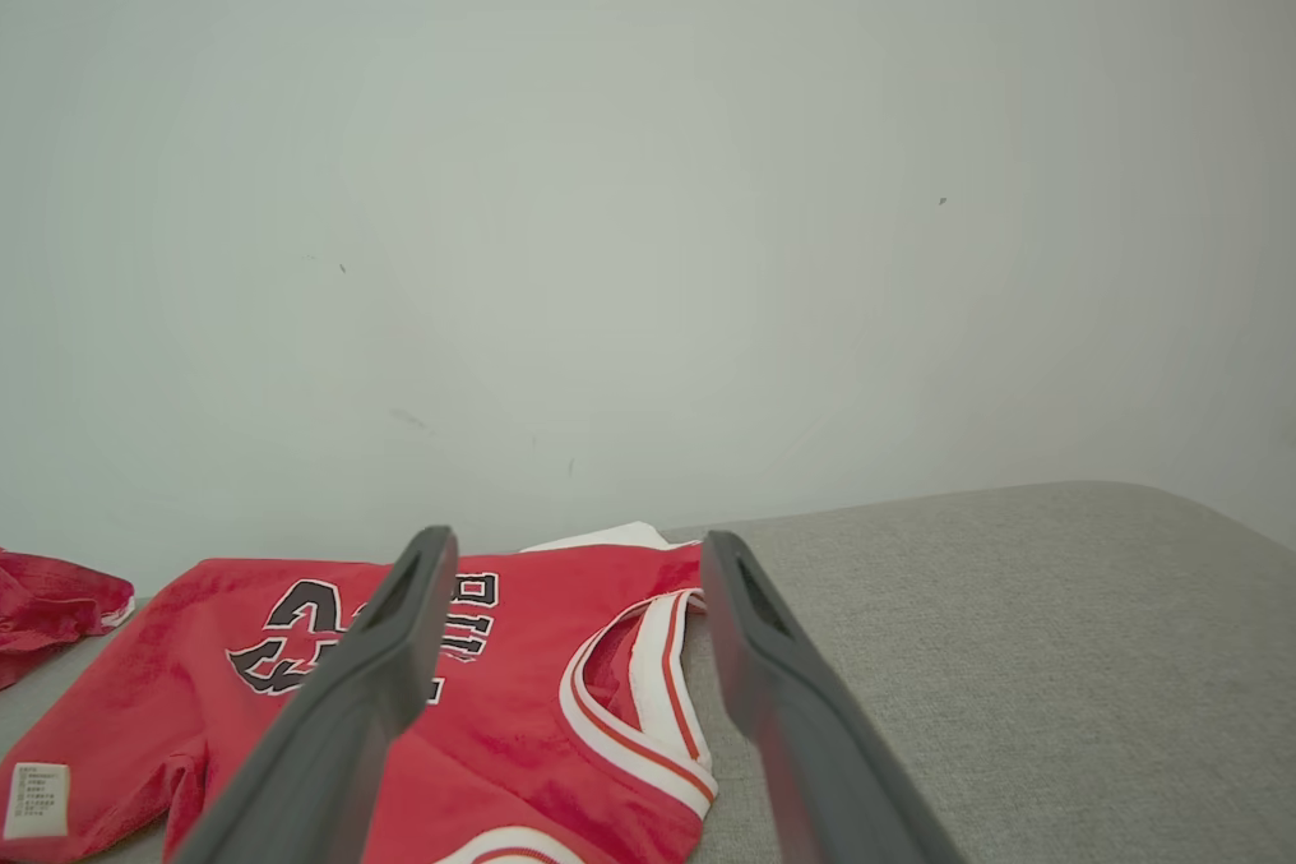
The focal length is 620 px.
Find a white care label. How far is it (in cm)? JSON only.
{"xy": [35, 817], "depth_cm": 26.3}
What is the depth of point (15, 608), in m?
0.450
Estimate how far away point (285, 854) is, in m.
0.057
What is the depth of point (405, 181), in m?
0.583
